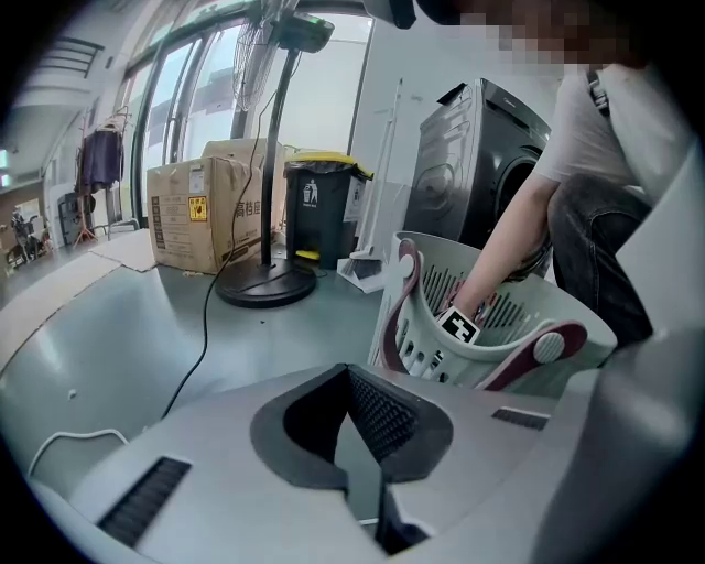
- So how far away from us is point (282, 312) in this picture? (Unit: centimetres) Return JSON.
- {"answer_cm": 48.6}
- Point (454, 249) — depth? (Unit: centimetres) Return JSON.
- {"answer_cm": 32.9}
- Where in the image do you see the washer, and how far from the camera (in centimetres)? Return JSON.
- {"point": [485, 165], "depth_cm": 32.4}
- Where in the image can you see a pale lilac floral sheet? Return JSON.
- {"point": null}
